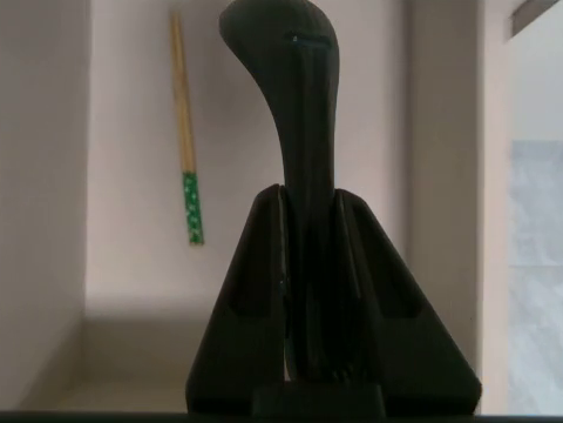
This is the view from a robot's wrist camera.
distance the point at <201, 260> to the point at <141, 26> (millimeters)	245
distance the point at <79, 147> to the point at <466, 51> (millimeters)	337
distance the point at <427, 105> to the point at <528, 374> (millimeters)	687
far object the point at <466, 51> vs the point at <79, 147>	point at <79, 147>
